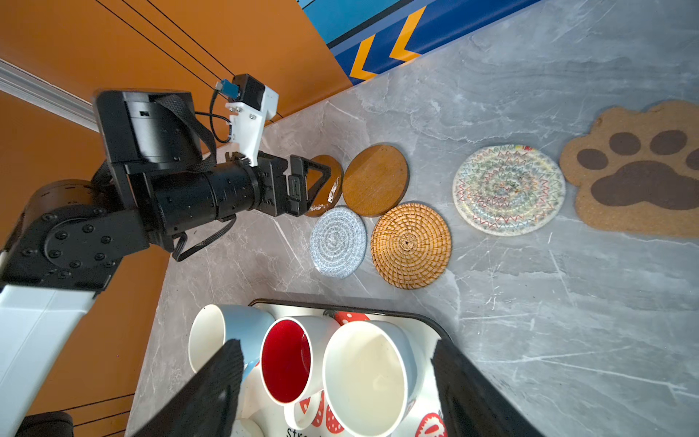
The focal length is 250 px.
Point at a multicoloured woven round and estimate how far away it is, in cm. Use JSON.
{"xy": [508, 192], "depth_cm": 27.9}
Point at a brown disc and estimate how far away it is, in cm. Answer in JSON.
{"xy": [375, 187], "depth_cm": 37.3}
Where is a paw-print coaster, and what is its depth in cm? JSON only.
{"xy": [632, 166], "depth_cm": 23.0}
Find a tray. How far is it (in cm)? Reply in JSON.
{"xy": [426, 414], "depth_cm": 26.3}
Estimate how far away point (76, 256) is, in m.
0.174
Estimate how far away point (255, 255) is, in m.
0.492
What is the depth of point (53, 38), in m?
0.451
